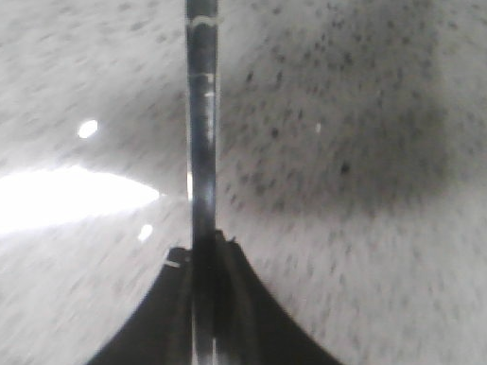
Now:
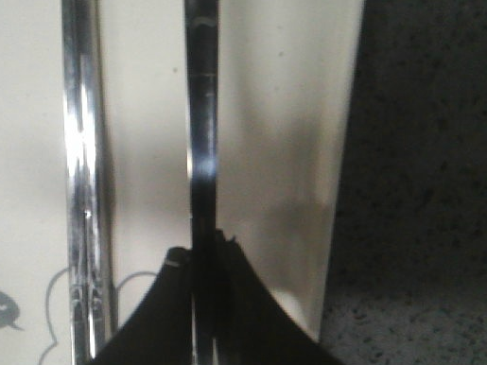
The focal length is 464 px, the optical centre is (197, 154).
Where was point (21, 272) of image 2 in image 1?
out of view
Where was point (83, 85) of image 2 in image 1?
out of view
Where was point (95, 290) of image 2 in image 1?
out of view
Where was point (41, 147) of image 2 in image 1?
out of view
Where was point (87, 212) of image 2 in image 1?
out of view
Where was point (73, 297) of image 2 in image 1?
out of view
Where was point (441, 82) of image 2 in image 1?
out of view
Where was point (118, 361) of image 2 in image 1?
on the gripper
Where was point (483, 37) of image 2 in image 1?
out of view
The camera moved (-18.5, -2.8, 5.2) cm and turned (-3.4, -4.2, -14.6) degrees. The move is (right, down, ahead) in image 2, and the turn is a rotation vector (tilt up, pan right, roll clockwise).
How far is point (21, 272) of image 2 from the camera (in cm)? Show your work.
Same point in image 1: out of view, so can't triangulate
Depth by eye ≈ 15.4 cm
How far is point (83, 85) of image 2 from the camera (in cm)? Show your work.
Same point in image 1: out of view, so can't triangulate
Depth by eye ≈ 13.3 cm
